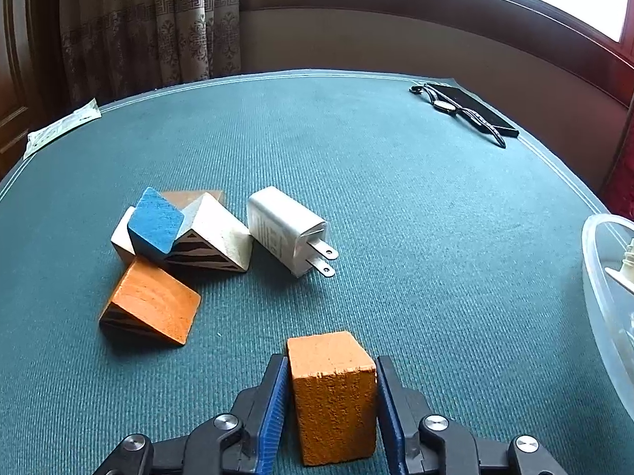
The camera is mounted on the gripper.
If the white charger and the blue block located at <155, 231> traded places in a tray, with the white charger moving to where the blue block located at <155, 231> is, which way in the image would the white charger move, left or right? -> left
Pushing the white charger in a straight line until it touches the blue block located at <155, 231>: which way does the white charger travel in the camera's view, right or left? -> left
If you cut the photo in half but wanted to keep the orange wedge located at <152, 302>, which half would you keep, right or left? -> left
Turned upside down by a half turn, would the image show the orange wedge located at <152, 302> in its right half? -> yes
